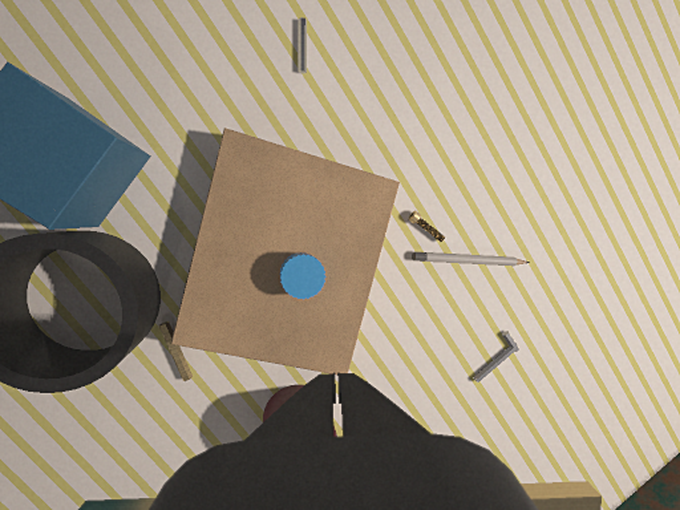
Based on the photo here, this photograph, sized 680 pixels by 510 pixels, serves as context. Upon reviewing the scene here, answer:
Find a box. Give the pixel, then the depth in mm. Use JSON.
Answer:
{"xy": [255, 241], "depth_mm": 254}

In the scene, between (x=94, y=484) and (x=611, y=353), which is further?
(x=611, y=353)

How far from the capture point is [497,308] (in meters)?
0.322

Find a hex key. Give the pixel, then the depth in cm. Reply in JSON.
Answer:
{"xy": [498, 357], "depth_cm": 32.2}

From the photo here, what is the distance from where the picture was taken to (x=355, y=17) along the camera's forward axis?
276 mm

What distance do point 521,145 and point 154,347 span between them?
330mm

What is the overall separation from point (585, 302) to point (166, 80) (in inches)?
15.23

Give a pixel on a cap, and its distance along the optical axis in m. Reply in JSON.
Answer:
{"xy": [302, 275], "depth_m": 0.245}

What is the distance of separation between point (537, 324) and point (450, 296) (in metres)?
0.088

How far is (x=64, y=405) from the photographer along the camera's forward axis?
10.38 inches

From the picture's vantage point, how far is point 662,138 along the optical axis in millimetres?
337

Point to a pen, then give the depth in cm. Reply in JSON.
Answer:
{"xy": [466, 259], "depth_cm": 30.3}

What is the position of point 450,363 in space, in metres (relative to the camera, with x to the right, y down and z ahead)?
(0.095, 0.092, 0.318)

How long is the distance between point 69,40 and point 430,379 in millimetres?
360

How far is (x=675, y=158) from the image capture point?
342 mm

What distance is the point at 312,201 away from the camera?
25.9cm

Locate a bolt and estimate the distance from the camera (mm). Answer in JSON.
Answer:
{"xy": [425, 226], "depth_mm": 294}

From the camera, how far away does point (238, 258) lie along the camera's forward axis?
25.3 centimetres

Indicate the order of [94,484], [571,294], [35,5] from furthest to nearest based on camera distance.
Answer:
1. [571,294]
2. [94,484]
3. [35,5]

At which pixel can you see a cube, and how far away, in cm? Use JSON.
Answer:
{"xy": [59, 156], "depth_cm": 19.5}

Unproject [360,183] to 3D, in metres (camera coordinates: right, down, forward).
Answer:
(0.015, -0.050, 0.264)

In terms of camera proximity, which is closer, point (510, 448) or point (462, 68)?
point (462, 68)

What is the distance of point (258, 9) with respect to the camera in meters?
0.263
